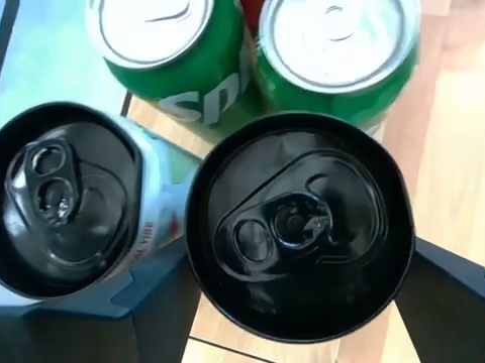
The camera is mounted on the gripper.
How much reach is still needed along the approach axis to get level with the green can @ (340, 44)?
31 mm
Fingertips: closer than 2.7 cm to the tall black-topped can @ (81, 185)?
no
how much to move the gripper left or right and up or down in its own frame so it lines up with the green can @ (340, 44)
18 mm to the right, then 63 mm up
